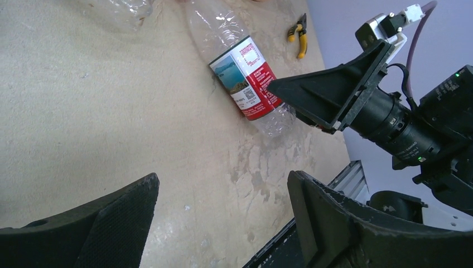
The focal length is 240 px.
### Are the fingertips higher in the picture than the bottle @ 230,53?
No.

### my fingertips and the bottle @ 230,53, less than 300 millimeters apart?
Yes.

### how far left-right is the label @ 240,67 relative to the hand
Estimate: 8 millimeters right.

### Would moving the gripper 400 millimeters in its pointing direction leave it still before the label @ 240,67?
No.

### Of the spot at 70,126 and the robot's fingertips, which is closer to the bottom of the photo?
The robot's fingertips are nearer the bottom of the photo than the spot at 70,126.

